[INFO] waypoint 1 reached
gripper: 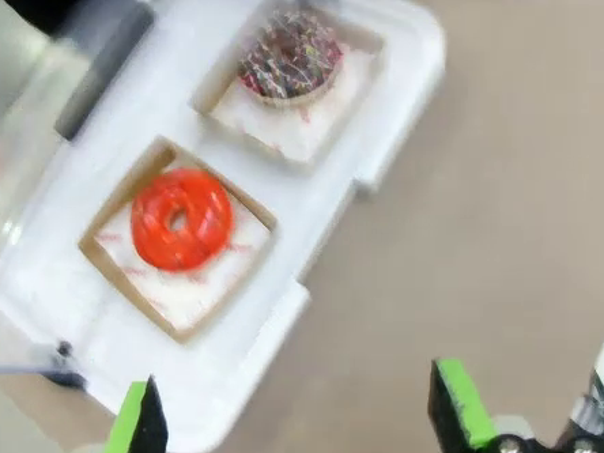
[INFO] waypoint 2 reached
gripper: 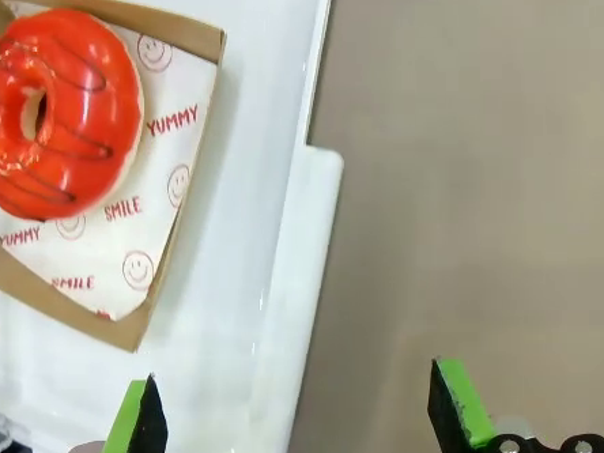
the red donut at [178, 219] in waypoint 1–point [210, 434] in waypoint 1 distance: 18.5 centimeters.
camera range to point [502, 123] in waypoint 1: 42.1 centimeters.
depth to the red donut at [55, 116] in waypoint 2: 17.3 centimeters.
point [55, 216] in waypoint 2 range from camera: 18.7 centimeters.
